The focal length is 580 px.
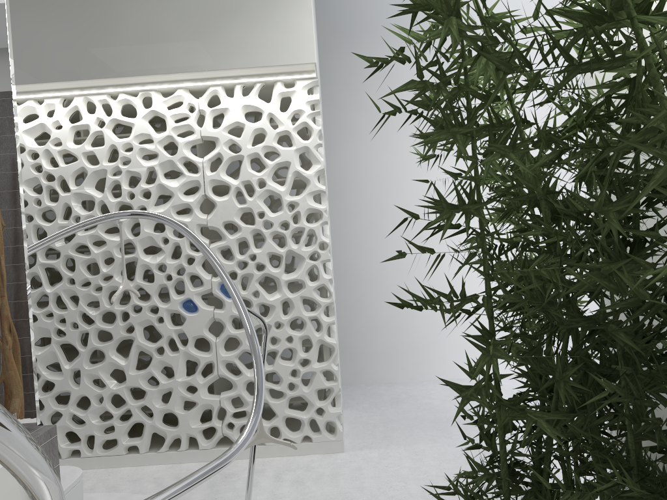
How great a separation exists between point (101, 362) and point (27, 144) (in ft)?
6.29

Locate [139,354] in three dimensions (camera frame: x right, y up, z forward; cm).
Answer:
(-164, -88, 488)

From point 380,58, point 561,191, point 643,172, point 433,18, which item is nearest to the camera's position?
point 643,172

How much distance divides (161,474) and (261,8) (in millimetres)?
3709

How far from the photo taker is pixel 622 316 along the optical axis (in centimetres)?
329

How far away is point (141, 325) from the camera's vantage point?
190 inches

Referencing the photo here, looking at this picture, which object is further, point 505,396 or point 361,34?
point 361,34

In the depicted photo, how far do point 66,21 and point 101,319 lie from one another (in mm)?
2370

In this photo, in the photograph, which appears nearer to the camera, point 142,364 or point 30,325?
point 30,325

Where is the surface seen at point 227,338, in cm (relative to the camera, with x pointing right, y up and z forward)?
(-89, -74, 483)

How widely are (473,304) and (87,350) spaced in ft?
14.3

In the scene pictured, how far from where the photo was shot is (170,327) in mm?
4813

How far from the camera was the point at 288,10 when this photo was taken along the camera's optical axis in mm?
4369

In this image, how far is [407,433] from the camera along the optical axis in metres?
5.17

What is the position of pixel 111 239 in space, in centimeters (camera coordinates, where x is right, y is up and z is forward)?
(-184, 8, 480)

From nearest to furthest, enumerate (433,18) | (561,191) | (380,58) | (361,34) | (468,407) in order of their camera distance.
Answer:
(433,18), (380,58), (561,191), (468,407), (361,34)

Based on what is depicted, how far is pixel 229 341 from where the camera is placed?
216 inches

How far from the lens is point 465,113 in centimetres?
702

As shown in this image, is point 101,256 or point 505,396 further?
point 505,396

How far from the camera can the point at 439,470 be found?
4.29 m

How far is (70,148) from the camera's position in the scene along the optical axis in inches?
189

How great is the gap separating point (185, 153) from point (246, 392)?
206 cm

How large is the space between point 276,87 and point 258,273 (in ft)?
5.08
